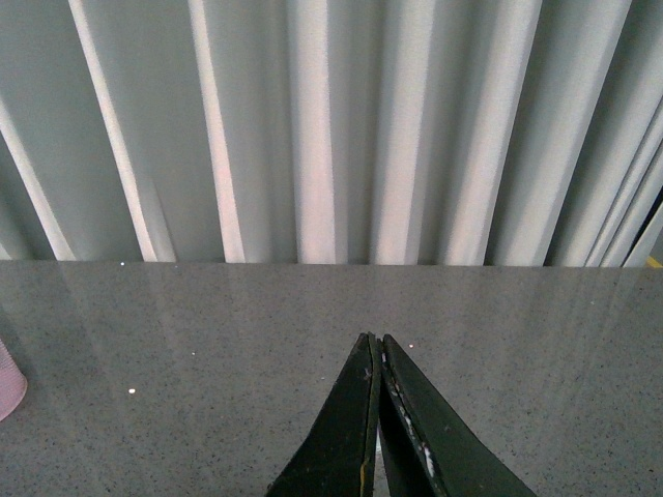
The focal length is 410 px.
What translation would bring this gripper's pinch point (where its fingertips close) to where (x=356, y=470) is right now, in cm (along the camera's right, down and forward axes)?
(-0.4, 0.9, -4.0)

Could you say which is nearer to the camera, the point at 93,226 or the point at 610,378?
the point at 610,378

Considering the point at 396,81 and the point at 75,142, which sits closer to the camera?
the point at 396,81

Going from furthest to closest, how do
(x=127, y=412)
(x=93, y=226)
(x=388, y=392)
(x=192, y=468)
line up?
(x=93, y=226) > (x=127, y=412) > (x=192, y=468) > (x=388, y=392)

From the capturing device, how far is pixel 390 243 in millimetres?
598

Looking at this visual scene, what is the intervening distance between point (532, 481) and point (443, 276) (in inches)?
11.93

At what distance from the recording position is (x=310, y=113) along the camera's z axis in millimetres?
495

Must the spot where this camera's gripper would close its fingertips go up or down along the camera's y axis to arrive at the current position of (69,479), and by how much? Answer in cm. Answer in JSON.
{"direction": "down", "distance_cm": 16.2}

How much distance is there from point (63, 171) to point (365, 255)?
0.442 metres

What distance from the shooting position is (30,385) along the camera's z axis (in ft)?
1.366

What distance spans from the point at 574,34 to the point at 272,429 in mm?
518

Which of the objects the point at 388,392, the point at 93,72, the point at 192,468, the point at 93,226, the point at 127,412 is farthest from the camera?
the point at 93,226

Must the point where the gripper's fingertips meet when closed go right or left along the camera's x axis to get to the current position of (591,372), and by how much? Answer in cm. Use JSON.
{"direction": "right", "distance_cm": 26.5}

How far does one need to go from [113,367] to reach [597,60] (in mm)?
621

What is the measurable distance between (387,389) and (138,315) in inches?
20.01

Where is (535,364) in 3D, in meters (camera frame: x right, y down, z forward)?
(0.219, 0.120, 0.442)

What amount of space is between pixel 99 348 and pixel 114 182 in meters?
0.264

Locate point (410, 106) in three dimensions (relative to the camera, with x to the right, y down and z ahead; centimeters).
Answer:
(9.2, -17.4, 48.4)

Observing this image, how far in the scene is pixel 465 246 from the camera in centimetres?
59.8

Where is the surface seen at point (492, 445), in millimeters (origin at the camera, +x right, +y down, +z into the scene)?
(140, 168, 358)

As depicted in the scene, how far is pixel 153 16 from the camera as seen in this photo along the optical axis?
0.470 m

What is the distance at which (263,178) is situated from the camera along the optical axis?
57.5 centimetres

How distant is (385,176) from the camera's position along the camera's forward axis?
0.547 meters

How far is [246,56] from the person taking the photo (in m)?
0.484

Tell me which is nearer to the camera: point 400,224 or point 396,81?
point 396,81

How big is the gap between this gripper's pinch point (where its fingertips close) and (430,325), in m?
0.419

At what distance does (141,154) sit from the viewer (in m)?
0.530
